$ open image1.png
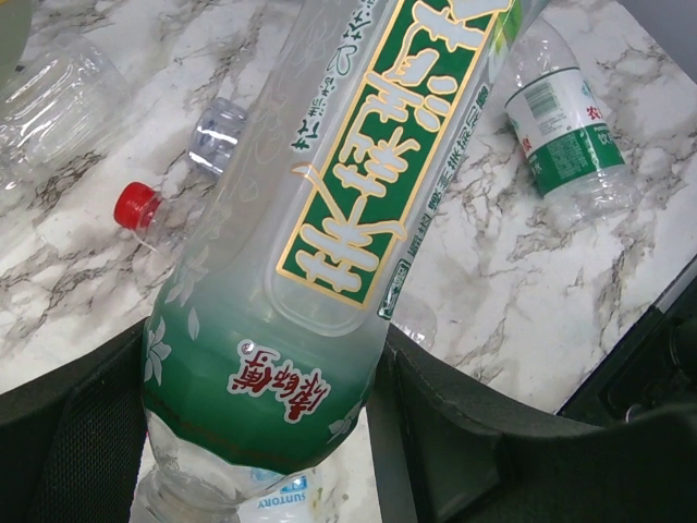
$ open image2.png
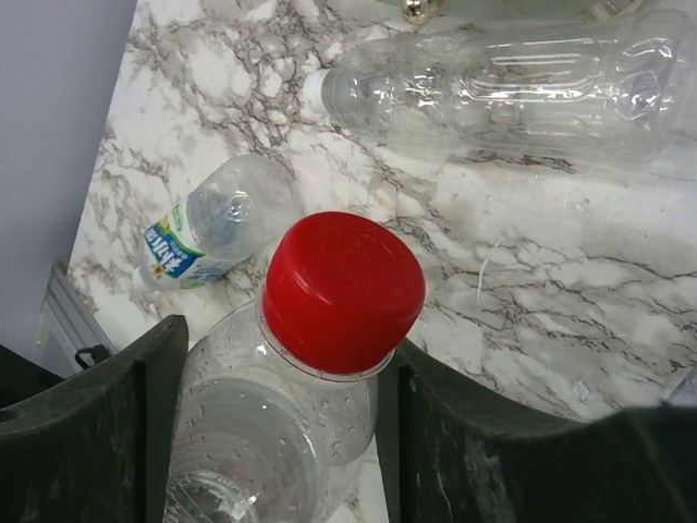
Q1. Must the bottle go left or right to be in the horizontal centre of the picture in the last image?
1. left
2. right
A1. 2

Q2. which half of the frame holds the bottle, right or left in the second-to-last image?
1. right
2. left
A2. 1

